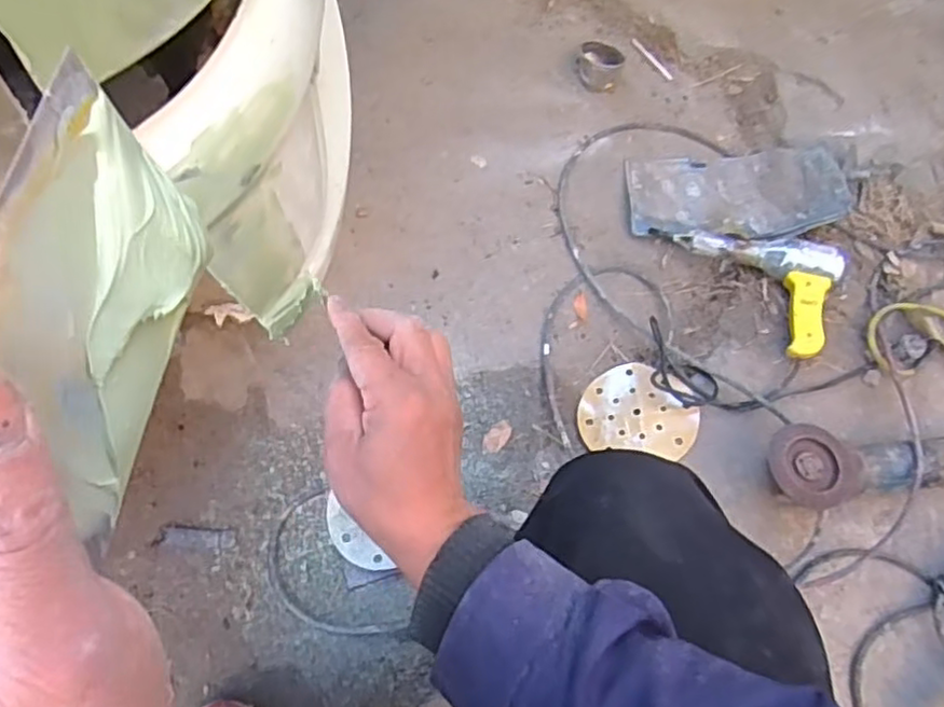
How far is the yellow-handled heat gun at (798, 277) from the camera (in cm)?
91.7
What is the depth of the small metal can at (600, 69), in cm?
109.3
